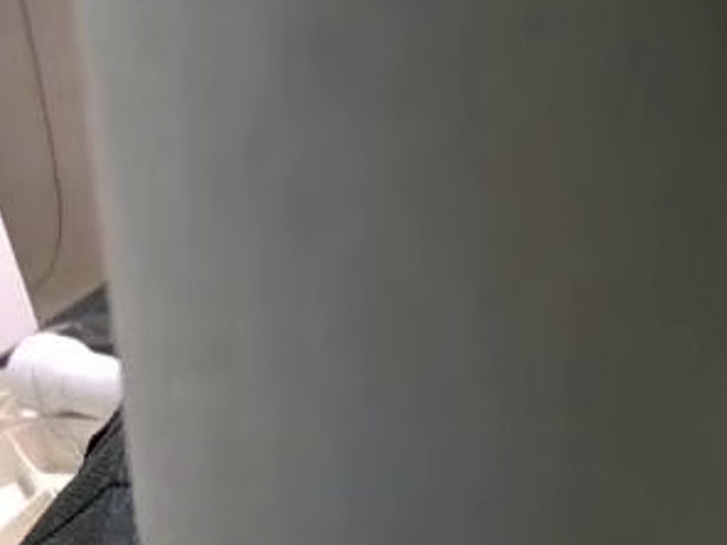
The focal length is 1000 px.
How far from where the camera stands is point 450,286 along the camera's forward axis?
47 mm

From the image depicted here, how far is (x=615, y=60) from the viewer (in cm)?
4.2

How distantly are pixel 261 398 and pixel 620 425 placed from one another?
0.018 m

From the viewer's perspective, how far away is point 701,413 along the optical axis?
0.048 m

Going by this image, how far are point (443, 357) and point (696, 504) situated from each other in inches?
0.57

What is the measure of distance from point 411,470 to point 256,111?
1.9cm

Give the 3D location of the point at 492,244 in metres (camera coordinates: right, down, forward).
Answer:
(0.006, -0.001, 0.046)

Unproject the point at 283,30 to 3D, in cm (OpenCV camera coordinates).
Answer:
(-0.4, -1.1, 4.3)

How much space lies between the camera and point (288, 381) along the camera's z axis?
5.0 centimetres

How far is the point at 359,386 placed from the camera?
4.9 centimetres

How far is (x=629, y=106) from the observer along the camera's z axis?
43 millimetres

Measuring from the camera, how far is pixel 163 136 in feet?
0.156

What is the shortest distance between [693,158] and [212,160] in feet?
0.071

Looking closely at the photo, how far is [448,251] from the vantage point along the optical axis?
0.046 metres

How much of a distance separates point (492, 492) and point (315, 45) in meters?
0.024

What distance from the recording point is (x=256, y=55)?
44 millimetres

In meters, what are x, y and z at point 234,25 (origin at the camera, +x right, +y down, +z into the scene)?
(-0.006, -0.011, 0.044)
